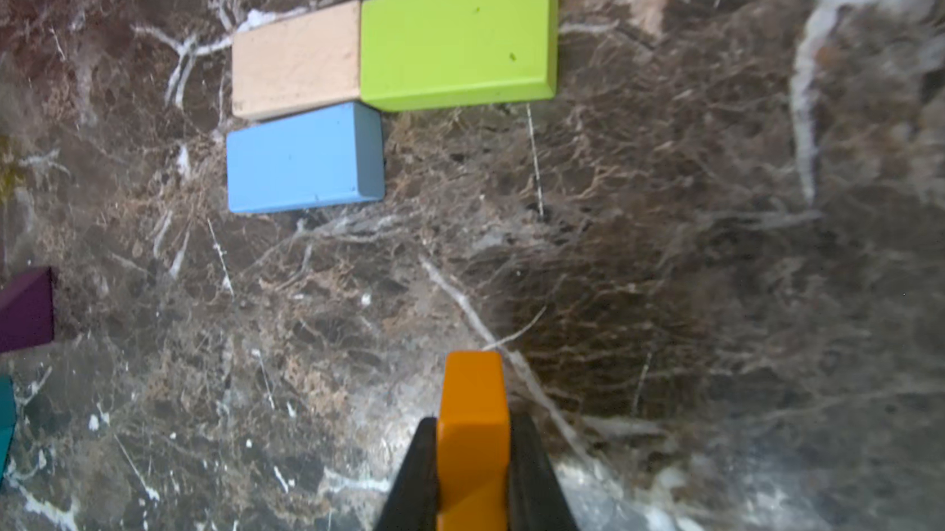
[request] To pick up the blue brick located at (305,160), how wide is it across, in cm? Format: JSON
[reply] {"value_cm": 3.0}
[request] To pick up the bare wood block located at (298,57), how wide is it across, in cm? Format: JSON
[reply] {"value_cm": 3.1}
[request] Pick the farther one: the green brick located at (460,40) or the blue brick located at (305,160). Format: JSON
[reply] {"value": "blue brick"}
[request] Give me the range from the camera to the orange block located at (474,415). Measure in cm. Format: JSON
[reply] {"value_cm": 7.8}
